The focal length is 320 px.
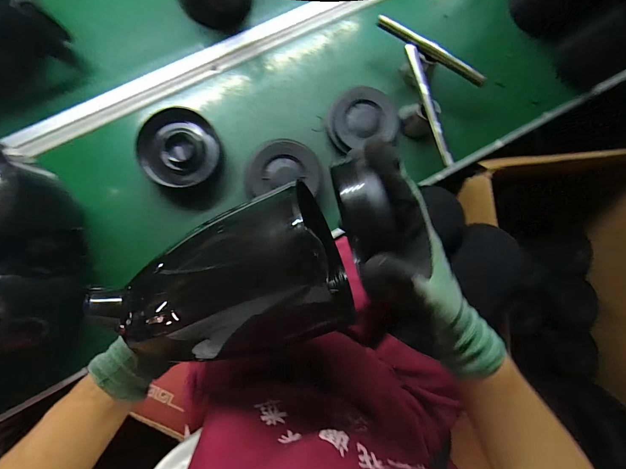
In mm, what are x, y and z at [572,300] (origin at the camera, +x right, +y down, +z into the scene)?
(623, 157, 775)

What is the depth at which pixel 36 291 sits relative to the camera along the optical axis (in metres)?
0.418

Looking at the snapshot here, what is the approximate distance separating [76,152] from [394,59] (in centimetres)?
54.0

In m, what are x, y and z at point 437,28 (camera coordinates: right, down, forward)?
(0.232, -0.385, 0.605)

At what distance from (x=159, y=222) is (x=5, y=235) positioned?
7.61 inches

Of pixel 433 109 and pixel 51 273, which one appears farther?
pixel 433 109

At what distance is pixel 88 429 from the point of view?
0.949 feet

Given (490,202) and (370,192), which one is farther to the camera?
(490,202)

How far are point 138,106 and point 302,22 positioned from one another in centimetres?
31.1

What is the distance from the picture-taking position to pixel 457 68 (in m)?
0.532

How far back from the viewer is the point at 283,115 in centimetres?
55.7

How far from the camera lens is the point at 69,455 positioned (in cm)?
28.1

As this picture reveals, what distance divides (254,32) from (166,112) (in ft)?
0.703

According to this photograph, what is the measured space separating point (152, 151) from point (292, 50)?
29.0 cm

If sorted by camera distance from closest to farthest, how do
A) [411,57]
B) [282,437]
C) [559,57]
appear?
[282,437] → [411,57] → [559,57]

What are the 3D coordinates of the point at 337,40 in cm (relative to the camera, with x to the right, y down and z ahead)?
(4.2, -33.6, 56.2)

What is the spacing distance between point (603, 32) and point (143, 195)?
2.610 ft

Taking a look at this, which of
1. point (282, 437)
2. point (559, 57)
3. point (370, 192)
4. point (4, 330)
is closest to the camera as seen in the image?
point (370, 192)

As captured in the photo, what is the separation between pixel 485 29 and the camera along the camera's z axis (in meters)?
0.605

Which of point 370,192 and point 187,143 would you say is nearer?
point 370,192

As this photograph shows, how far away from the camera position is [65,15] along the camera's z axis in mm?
501

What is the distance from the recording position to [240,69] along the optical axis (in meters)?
0.549

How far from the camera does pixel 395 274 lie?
20.0 cm
